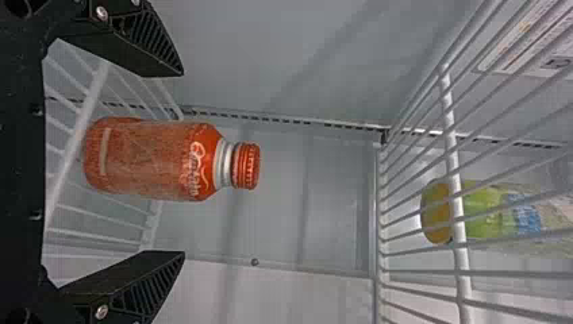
Operator: To slide the bottle @ (x=158, y=159) toward the orange cap @ (x=247, y=151), which way do I push it, right or left, from the camera's view?
Robot: Right
Operator: Splitting the picture with one vertical line so the orange cap @ (x=247, y=151) and the bottle @ (x=158, y=159) land on different sides, which side gets the bottle @ (x=158, y=159): right or left?
Robot: Left
Operator: The orange cap @ (x=247, y=151) is smaller than the bottle @ (x=158, y=159) in real life: false or true?
Robot: True
Operator: If claim one is that the bottle @ (x=158, y=159) is narrower than the orange cap @ (x=247, y=151) and claim two is that the bottle @ (x=158, y=159) is wider than the orange cap @ (x=247, y=151), which is mistaken, claim two or claim one?
Robot: Claim one
